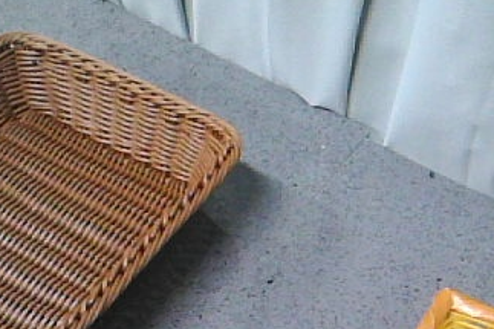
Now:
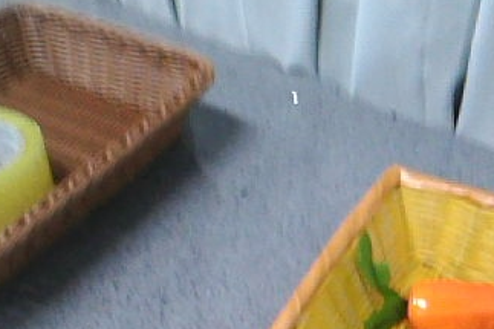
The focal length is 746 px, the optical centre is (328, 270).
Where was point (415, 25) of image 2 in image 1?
[470, 99]
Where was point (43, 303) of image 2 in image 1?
out of view
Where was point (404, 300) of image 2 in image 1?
out of view
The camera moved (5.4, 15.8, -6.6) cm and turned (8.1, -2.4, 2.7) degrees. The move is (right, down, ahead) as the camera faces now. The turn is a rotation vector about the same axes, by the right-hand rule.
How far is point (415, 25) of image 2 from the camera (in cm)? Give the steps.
In image 1: (470, 99)
Lens distortion: small
Without the rotation = (470, 99) rotated by (-8.1, 2.4, -2.7) degrees = (493, 199)
Disparity in y = 199 - 25 = 174 px
Pixels from centre = 199 - 270 = -71 px
Depth = (focal length * move down - pixels from centre * move ahead) / disparity = (746 * 15.8 - (-71) * (-6.6)) / 174 = (11786.8 - 468.6) / 174 = 11318.2 / 174 = 65.0 cm
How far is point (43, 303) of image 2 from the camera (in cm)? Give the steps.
In image 1: out of view, so can't triangulate
Depth by eye: about 53.8 cm
